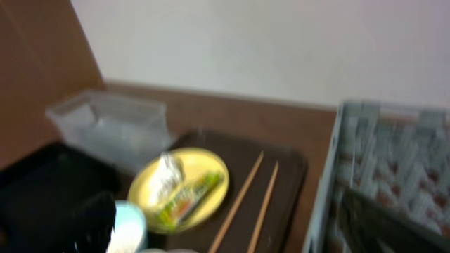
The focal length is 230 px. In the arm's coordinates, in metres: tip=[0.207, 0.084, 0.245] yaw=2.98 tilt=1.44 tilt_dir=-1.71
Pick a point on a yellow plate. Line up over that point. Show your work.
Yellow plate: at (200, 161)
Where the gripper would land: below the picture
Offset right in the picture ~ -0.086 m
Offset up in the picture ~ 0.309 m
Picture right, in the arm's axes = (cos(yaw), sin(yaw)) = (cos(2.98), sin(2.98)) = (-0.987, 0.161)
Picture up, in the arm's axes = (-sin(yaw), cos(yaw)) = (-0.161, -0.987)
Move = offset right * picture right + offset up * picture up = -0.086 * (-0.987, 0.161) + 0.309 * (-0.161, -0.987) = (0.035, -0.319) m
Target = tip + move = (0.207, 0.084) + (0.035, -0.319) = (0.242, -0.235) m
Distance to move = sqrt(0.035**2 + (-0.319)**2) = 0.321 m
Lined up before the move (within 0.02 m)? 0.321 >= 0.02, so no
